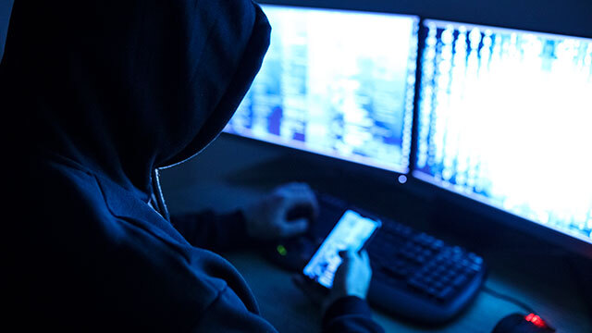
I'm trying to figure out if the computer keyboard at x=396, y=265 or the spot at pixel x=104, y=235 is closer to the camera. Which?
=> the spot at pixel x=104, y=235
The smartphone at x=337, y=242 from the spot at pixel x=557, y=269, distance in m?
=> 0.37 meters
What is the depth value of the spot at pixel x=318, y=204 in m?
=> 1.61 meters
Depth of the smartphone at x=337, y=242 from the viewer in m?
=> 1.48 meters
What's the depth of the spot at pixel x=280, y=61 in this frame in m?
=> 1.67 meters
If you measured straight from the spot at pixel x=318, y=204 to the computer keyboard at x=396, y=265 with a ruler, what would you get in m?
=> 0.23 meters
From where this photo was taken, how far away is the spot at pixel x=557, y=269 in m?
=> 1.47 meters
